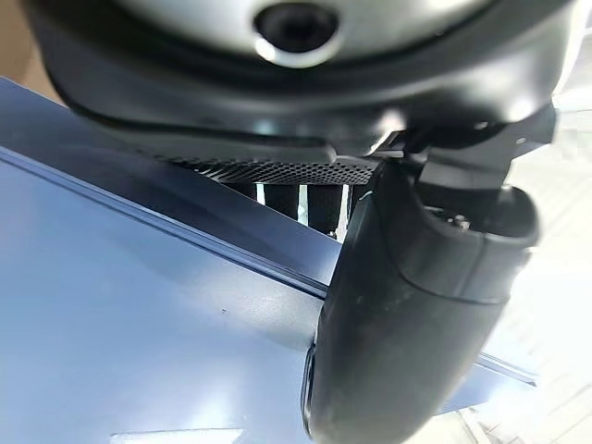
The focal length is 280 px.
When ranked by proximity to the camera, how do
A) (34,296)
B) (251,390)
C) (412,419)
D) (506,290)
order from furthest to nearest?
(251,390), (34,296), (412,419), (506,290)

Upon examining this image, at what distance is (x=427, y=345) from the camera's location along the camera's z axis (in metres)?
0.067

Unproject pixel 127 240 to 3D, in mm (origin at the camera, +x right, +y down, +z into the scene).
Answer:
(-60, 3, 92)

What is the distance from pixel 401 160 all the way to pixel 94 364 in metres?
0.146

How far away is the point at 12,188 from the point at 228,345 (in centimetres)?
8.8

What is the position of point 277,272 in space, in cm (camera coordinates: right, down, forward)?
(-1.0, 1.3, 8.9)

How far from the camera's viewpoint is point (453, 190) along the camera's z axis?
0.192ft

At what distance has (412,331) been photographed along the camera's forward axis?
0.066 m

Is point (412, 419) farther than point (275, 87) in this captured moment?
Yes

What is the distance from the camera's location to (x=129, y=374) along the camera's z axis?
123 mm

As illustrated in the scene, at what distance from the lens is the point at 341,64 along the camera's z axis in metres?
0.047

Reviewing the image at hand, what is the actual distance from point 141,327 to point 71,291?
2.8 cm

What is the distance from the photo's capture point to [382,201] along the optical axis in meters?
0.063

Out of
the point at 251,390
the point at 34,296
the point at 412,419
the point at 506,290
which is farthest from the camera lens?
the point at 251,390

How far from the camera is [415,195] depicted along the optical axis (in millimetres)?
58

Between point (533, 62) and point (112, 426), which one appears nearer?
point (533, 62)

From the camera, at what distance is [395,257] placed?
2.42 inches

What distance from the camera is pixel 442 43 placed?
0.143 ft

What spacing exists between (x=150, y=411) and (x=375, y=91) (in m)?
0.166

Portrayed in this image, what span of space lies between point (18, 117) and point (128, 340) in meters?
0.087

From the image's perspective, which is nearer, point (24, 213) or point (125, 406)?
point (24, 213)

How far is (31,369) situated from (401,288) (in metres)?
0.156

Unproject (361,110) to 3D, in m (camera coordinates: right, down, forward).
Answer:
(0.010, -0.023, 0.053)
